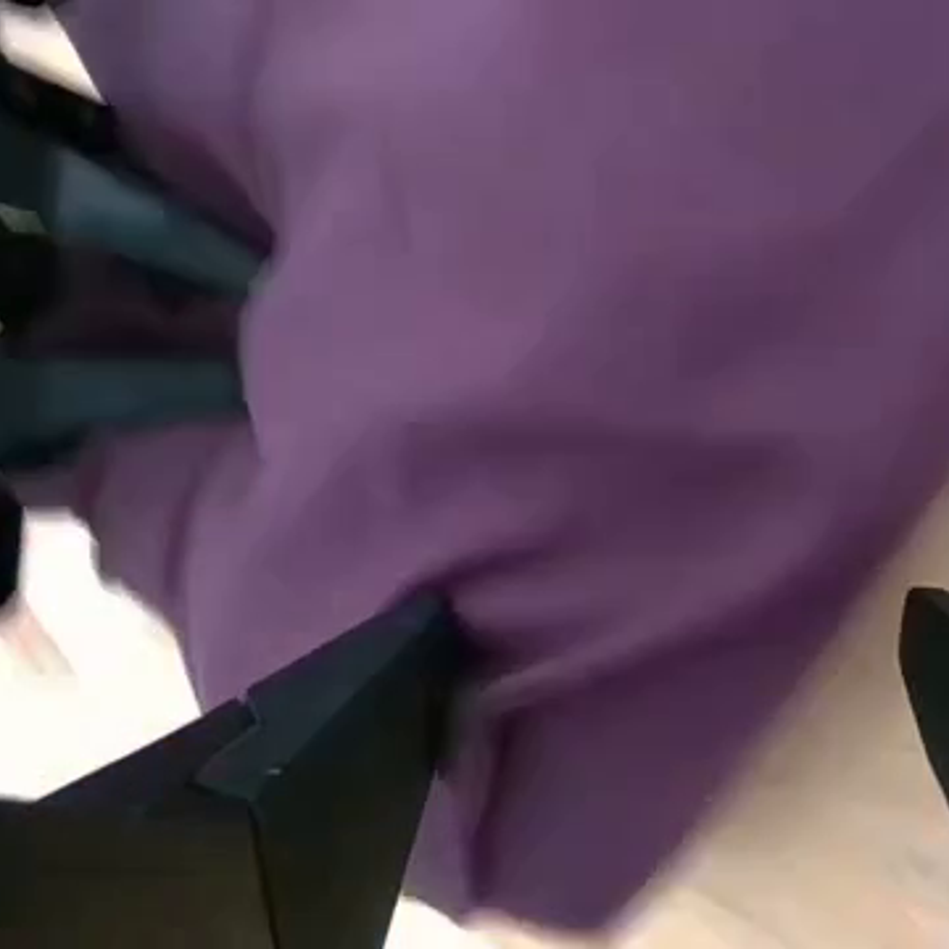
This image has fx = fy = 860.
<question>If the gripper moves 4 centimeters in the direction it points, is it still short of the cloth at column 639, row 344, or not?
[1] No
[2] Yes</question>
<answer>1</answer>
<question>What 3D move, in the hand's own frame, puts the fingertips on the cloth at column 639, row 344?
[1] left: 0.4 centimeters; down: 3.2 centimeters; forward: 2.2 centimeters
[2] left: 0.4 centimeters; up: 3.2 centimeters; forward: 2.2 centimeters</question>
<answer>2</answer>
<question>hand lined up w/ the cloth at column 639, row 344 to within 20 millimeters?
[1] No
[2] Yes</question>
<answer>1</answer>
